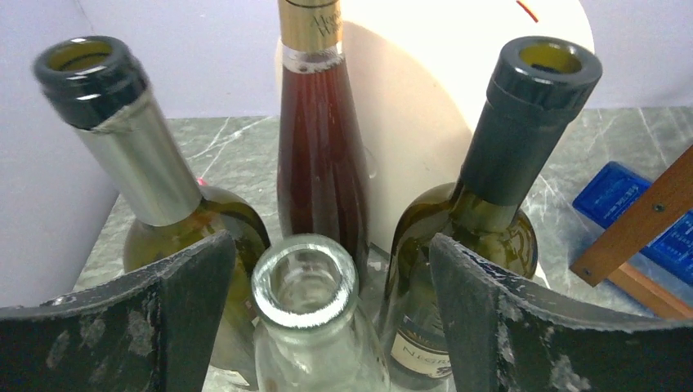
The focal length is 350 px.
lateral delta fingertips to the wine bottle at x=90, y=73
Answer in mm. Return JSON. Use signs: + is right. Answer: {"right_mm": -69}
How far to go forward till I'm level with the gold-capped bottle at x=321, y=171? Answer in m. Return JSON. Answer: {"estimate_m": 0.069}
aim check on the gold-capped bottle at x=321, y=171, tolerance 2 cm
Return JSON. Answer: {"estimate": false}
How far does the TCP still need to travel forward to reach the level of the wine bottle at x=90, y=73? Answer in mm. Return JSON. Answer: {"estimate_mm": 11}
